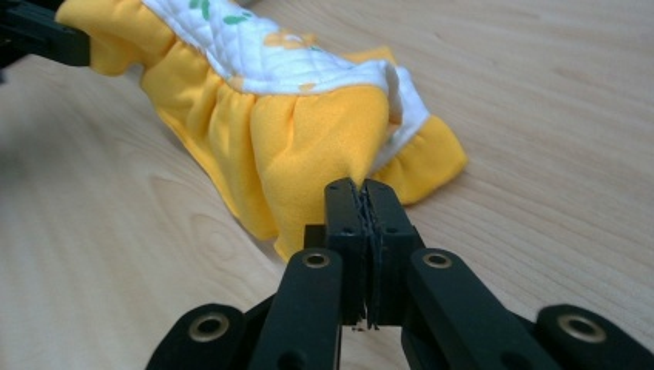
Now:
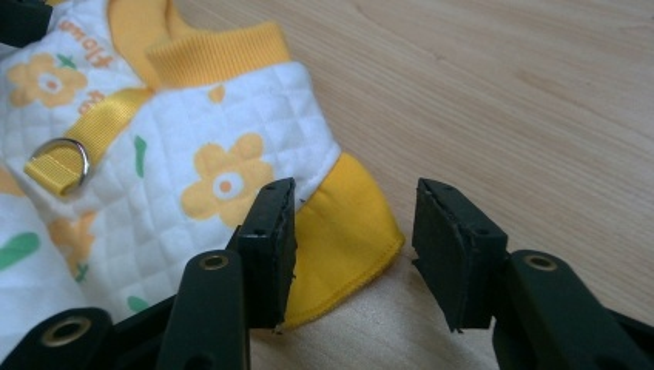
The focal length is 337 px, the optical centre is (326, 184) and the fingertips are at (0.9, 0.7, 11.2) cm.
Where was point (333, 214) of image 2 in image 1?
[425, 148]
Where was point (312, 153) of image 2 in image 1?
[413, 114]
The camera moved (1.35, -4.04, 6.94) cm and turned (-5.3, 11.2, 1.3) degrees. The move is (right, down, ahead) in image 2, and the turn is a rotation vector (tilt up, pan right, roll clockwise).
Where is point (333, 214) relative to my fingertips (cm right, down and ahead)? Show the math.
Match in image 1: (425, 148)
Lens distortion: small
Without the rotation = (425, 148) rotated by (5.3, -11.2, -1.3) degrees = (356, 116)
Disparity in y = 116 - 214 = -98 px
Pixels from centre = 116 - 184 = -68 px
Depth = (focal length * move down - pixels from centre * move ahead) / disparity = (337 * (-4.04) - (-68) * 6.94) / (-98) = (-1361.48 - (-471.92)) / (-98) = -889.56 / (-98) = 9.1 cm
Right of the camera = (x - centre x) * depth / focal length = (333 - 326) * 9.1 / 337 = 0.2 cm
Down from the camera = (y - centre y) * depth / focal length = (214 - 184) * 9.1 / 337 = 0.8 cm
From the fingertips = (right, down, depth) - fingertips = (0.2, 0.8, 9.1) - (0.9, 0.7, 11.2) = (-0.7, 0.1, -2.1) cm
Between the fingers? yes
